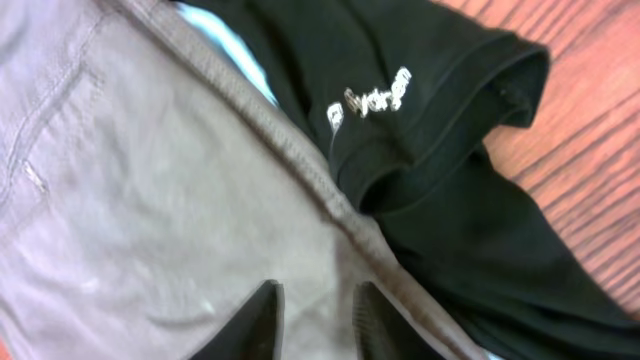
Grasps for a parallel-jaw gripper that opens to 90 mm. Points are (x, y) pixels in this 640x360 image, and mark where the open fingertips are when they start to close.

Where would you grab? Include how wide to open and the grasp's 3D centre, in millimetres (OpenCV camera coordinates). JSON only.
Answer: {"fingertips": [[312, 193], [409, 113]], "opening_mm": 54, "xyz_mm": [19, -10, 141]}

